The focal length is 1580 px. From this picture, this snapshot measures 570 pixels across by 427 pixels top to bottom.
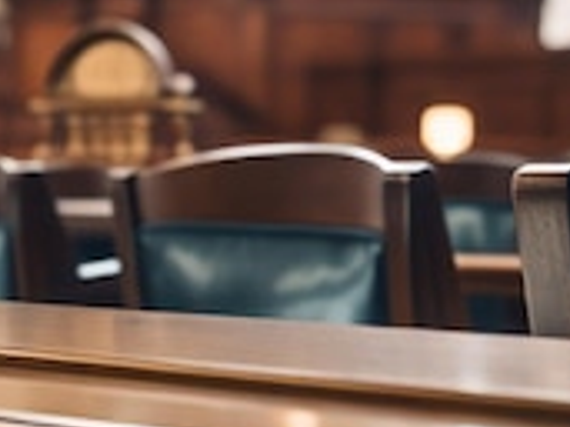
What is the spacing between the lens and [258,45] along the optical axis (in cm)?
828

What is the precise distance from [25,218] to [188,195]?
0.36m

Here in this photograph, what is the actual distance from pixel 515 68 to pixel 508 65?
5 centimetres

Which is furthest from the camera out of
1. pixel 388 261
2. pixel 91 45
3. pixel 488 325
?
pixel 91 45

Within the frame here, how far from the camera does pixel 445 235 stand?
176 centimetres

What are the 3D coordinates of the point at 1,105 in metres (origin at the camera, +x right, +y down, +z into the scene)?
(-1.79, -0.69, 9.88)

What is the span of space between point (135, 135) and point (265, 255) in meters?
3.45

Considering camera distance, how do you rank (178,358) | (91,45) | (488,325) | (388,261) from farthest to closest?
(91,45) → (488,325) → (388,261) → (178,358)

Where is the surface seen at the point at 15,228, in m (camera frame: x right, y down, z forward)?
(-0.38, 0.02, 2.20)

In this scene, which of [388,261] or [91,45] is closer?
[388,261]

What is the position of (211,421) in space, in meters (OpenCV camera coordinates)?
(-0.03, 0.10, 0.74)

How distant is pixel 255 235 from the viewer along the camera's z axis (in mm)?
1851

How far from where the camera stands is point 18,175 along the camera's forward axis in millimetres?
2164

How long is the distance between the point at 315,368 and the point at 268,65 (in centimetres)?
749

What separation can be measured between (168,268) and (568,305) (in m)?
0.88

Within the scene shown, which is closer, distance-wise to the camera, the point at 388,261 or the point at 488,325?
the point at 388,261

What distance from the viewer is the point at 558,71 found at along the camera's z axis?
8233mm

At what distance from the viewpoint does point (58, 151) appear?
17.8 ft

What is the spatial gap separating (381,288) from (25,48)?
7.20 m

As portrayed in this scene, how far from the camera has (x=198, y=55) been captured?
827 centimetres

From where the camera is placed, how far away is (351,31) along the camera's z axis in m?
8.61

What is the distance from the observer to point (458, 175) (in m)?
2.82
